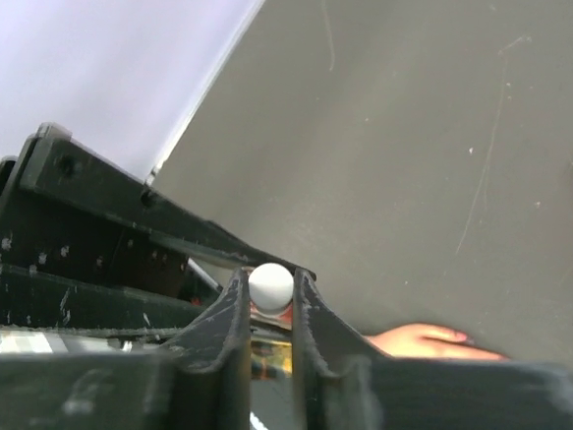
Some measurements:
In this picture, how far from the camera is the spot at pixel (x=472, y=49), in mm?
591 mm or so.
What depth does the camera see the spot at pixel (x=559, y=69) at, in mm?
Looks like 531 mm.
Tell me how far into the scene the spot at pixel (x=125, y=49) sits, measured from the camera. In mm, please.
727 mm, roughly.
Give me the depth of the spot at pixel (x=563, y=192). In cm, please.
About 49.4 cm.
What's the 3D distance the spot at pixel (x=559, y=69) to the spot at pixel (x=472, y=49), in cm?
About 12.2 cm.
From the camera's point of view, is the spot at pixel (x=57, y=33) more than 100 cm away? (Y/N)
N
